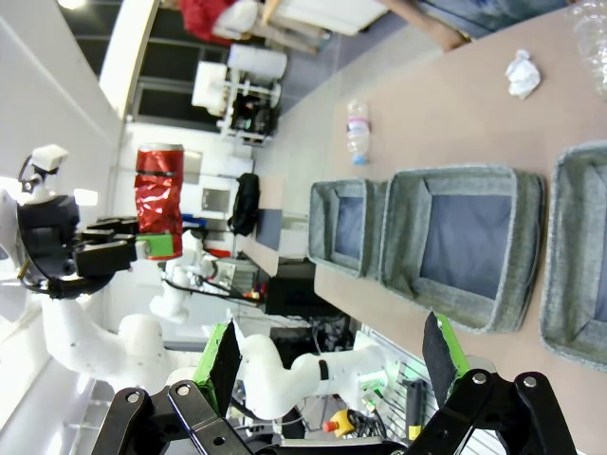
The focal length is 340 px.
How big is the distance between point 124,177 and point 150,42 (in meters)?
2.193

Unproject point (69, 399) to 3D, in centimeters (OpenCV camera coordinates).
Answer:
(-245.4, 175.2, 280.7)

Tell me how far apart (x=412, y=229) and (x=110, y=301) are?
18.099ft

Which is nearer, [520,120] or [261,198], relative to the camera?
[520,120]

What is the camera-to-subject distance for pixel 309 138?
3.723 meters

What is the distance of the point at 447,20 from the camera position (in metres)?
0.573

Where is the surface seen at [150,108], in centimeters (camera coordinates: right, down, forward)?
(-240.3, -200.9, 495.3)

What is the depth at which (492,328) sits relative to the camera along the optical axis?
0.380 meters

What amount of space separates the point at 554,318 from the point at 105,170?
5.198m

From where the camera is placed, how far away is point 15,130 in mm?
1809

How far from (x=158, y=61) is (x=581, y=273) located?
5.686 metres

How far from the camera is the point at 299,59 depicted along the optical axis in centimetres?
437.8

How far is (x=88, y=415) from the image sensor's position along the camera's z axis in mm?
3048

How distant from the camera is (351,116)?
33.61 inches

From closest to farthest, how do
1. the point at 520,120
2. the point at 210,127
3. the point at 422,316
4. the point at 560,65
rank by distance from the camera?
the point at 560,65, the point at 520,120, the point at 422,316, the point at 210,127

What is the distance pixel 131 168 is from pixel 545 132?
5626 millimetres

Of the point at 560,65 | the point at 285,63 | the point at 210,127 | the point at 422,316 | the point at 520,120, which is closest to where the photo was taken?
the point at 560,65

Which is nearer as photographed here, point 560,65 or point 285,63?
point 560,65

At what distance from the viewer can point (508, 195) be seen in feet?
1.465

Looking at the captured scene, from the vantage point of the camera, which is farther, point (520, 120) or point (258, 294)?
point (258, 294)

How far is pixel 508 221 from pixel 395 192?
228 mm

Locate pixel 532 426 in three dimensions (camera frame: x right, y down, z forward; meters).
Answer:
(0.063, 0.052, 0.069)

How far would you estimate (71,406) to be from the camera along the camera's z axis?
9.227 feet
